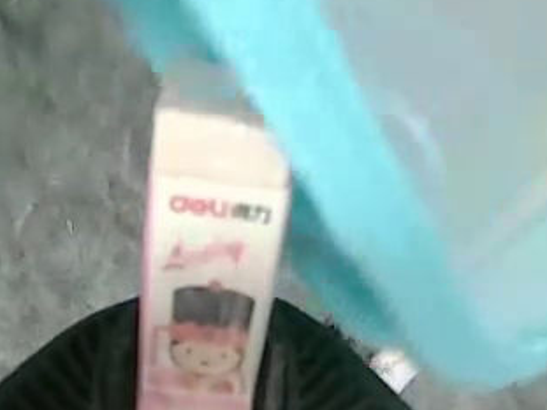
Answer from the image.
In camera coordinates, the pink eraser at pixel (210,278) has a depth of 111 mm.
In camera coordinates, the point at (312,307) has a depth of 230 mm.
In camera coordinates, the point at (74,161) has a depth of 205 mm.
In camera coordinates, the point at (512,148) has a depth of 206 mm.
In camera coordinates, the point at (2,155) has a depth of 203 mm.
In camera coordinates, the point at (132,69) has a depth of 194 mm.
